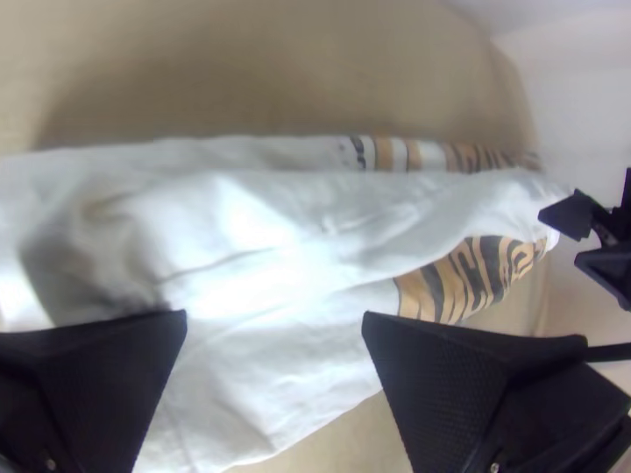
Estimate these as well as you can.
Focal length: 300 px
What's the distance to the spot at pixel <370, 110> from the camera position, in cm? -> 18.8
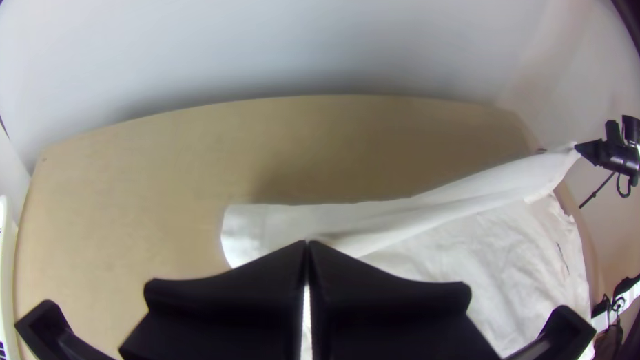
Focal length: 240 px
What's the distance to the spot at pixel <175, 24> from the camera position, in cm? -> 30.2
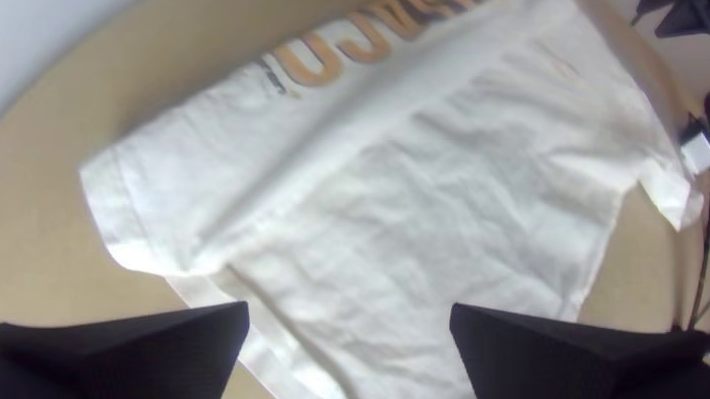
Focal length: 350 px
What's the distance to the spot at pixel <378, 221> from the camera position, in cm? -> 24.5
